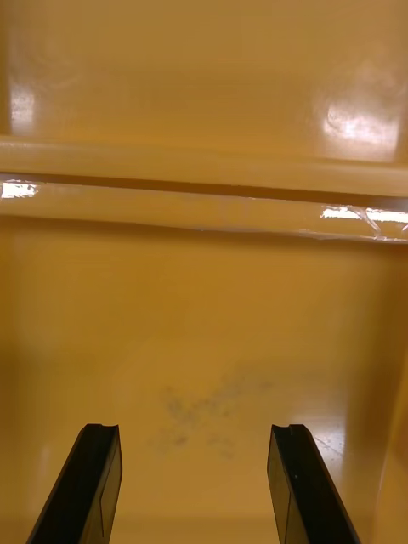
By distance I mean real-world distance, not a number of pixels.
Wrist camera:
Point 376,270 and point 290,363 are 89 millimetres apart.
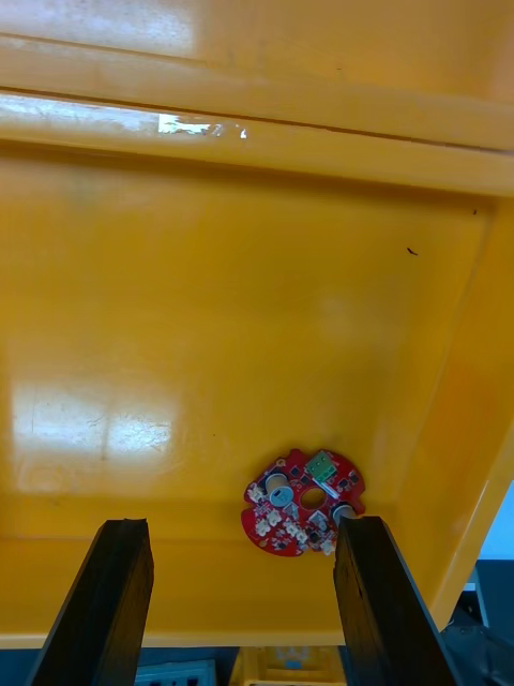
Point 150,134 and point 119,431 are 189 millimetres apart.
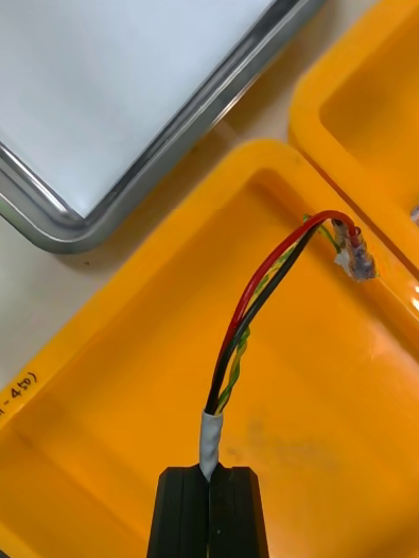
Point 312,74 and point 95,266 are 186 millimetres apart.
